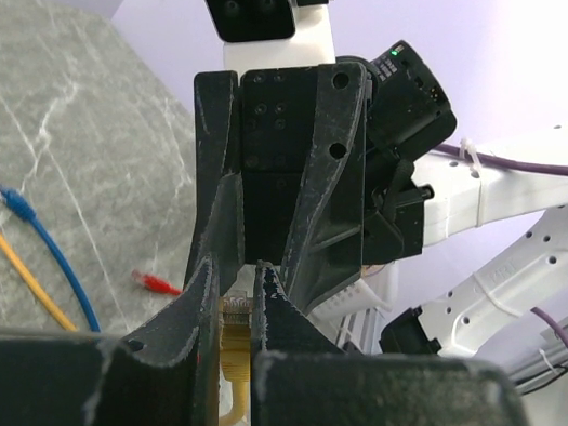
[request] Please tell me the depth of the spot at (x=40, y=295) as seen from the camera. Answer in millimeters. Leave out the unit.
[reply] 315
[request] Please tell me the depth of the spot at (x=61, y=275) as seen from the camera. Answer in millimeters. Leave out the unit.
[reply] 345
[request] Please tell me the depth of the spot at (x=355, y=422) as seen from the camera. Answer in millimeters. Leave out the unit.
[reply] 30
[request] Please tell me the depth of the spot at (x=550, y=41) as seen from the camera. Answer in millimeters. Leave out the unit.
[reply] 648
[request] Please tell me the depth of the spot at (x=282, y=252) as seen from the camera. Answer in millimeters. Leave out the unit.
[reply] 218
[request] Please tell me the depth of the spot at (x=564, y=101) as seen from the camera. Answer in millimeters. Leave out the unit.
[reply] 663
